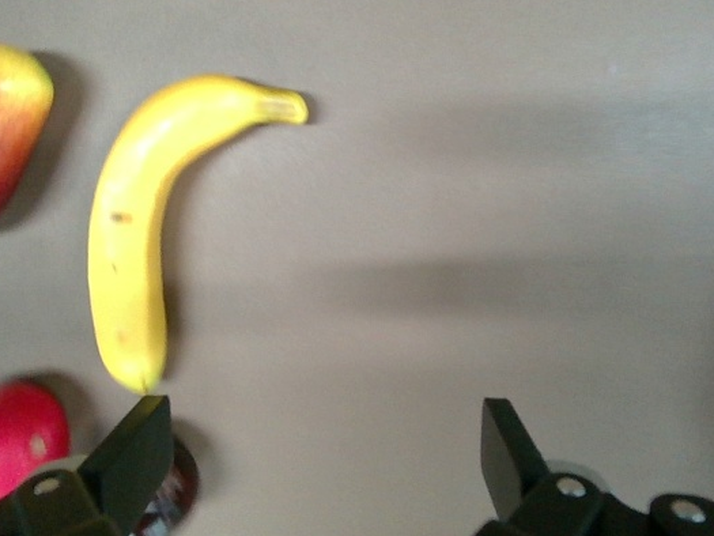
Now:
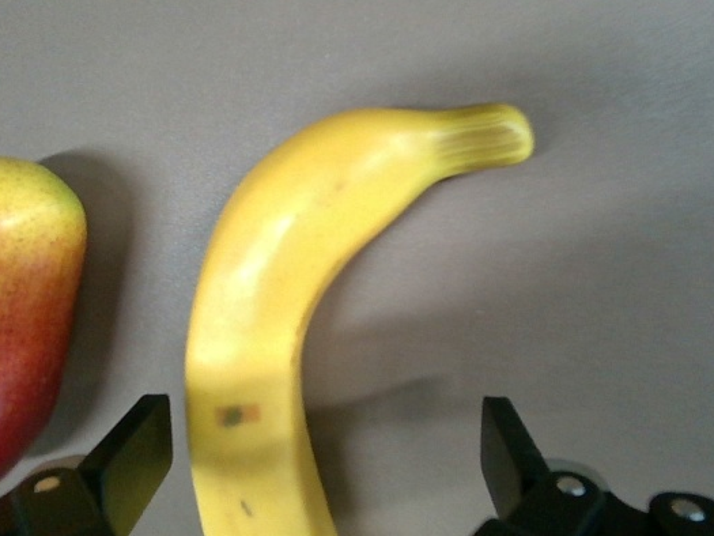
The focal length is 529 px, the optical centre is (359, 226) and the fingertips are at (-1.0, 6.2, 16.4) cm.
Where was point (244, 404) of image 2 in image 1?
[124, 213]
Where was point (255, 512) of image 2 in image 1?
[119, 271]
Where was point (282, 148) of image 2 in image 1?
[171, 87]
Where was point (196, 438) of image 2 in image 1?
[94, 228]
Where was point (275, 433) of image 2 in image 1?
[139, 231]
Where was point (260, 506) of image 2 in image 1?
[122, 269]
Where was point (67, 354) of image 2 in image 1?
[23, 173]
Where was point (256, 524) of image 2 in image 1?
[118, 278]
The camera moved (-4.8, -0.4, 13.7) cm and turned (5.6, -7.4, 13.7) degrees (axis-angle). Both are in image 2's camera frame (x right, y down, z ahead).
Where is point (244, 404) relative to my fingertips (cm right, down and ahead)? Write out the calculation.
Match in image 1: (124, 213)
Lens distortion: small
Corrected for the turn = (124, 213) rotated by (-5.6, 7.4, -13.7) degrees = (209, 310)
Disparity in y = 310 - 404 = -94 px
Pixels from centre = 310 - 226 = 84 px
Depth = (focal length × move down - pixels from centre × move ahead) / disparity = (529 × (-0.4) - 84 × 13.7) / (-94) = (-211.6 - 1150.8) / (-94) = -1362.4 / (-94) = 14.5 cm
Right of the camera = (x - centre x) × depth / focal length = (244 - 359) × 14.5 / 529 = -3.2 cm
Down from the camera = (y - centre y) × depth / focal length = (404 - 226) × 14.5 / 529 = 4.9 cm
From the fingertips = (right, down, depth) - fingertips = (-3.2, 4.9, 14.5) - (-1.0, 6.2, 16.4) = (-2.2, -1.3, -1.9) cm
Between the fingers? maybe
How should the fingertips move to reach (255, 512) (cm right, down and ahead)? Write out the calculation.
Match in image 1: (119, 271)
Lens distortion: small
Corrected for the turn = (119, 271) rotated by (-5.6, 7.4, -13.7) degrees = (216, 366)
Disparity in y = 366 - 512 = -146 px
Pixels from centre = 366 - 226 = 140 px
Depth = (focal length × move down - pixels from centre × move ahead) / disparity = (529 × (-0.4) - 140 × 13.7) / (-146) = (-211.6 - 1918) / (-146) = -2129.6 / (-146) = 14.6 cm
Right of the camera = (x - centre x) × depth / focal length = (255 - 359) × 14.6 / 529 = -2.9 cm
Down from the camera = (y - centre y) × depth / focal length = (512 - 226) × 14.6 / 529 = 7.9 cm
From the fingertips = (right, down, depth) - fingertips = (-2.9, 7.9, 14.6) - (-1.0, 6.2, 16.4) = (-1.9, 1.7, -1.8) cm
Between the fingers? maybe
